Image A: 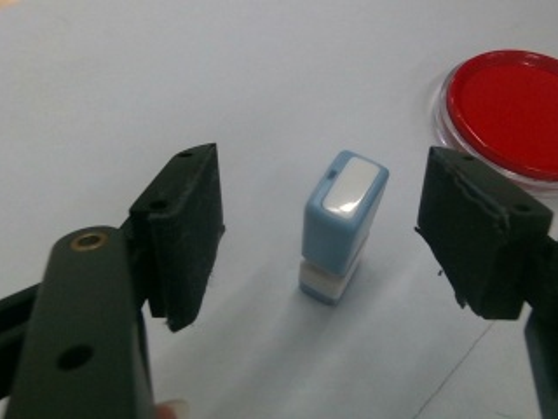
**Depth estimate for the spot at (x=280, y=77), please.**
19.0 cm

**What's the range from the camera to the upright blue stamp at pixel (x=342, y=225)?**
9.1 cm

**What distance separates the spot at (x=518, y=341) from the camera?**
12.7 cm

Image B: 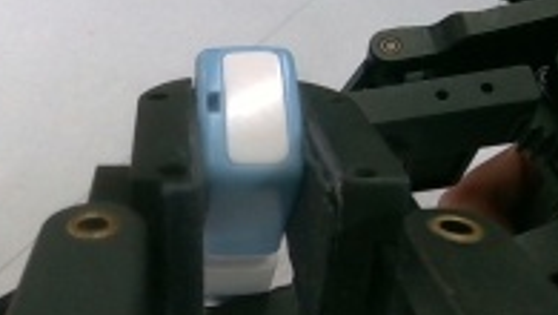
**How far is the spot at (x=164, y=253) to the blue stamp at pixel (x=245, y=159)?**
2.2 cm

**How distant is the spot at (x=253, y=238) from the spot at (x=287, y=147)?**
1.9 cm

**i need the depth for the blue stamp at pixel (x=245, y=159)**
9.8 cm

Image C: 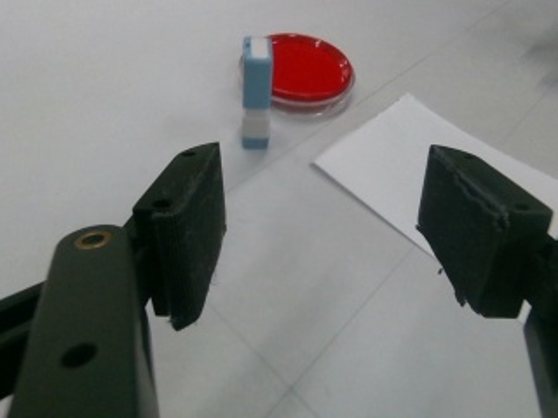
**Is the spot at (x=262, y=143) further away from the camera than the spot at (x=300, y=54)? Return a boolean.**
false

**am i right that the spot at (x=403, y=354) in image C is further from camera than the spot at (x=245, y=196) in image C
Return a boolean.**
false

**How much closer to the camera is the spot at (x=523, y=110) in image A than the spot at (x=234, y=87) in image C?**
9.4 cm

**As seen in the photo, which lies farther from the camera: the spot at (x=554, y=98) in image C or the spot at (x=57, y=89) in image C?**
the spot at (x=554, y=98) in image C

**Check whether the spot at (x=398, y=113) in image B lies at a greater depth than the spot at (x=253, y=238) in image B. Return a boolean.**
true

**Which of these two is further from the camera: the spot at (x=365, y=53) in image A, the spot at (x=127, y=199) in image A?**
the spot at (x=365, y=53) in image A

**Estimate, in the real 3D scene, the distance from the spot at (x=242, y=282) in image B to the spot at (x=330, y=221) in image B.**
4.4 cm

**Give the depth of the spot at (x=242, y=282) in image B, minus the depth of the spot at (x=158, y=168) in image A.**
-3.9 cm

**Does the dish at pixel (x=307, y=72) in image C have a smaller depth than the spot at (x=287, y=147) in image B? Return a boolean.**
false

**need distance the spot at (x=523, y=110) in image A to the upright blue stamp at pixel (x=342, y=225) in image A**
12.7 cm

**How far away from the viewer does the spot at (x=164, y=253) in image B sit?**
8.4 cm

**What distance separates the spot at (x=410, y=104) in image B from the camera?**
14.9 cm

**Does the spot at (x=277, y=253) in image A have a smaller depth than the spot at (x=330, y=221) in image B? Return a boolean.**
false

